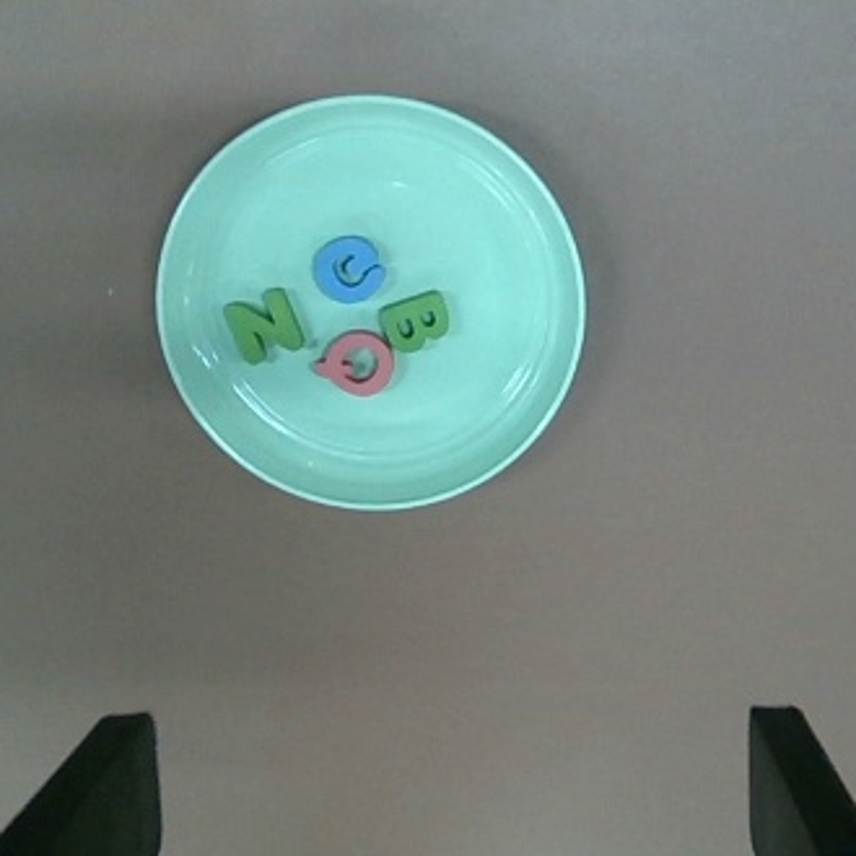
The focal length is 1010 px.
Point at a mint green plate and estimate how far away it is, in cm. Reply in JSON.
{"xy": [400, 175], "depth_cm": 46.8}
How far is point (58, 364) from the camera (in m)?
0.491
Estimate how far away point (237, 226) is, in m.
0.471
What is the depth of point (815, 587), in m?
0.546
